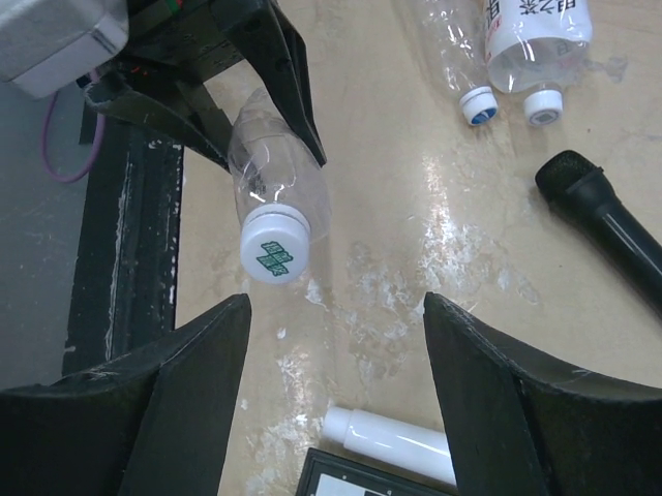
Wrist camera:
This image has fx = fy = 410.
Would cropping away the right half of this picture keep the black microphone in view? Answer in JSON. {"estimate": "no"}
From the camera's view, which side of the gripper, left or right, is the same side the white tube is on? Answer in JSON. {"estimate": "right"}
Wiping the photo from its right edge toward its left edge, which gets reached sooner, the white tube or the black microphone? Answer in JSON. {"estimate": "the black microphone"}
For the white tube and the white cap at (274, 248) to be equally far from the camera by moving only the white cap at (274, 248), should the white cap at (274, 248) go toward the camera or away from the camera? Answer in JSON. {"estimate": "away from the camera"}
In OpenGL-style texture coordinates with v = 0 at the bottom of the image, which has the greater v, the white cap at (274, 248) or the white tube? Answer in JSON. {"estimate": "the white cap"}
